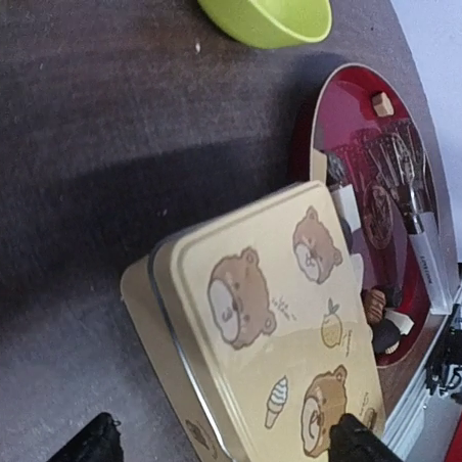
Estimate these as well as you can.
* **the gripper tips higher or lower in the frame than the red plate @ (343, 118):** lower
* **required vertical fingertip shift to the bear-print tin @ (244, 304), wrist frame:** up by 1.2cm
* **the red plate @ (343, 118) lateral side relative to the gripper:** right
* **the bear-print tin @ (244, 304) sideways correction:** right by 0.7cm
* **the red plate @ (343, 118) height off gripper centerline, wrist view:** up by 8.4cm
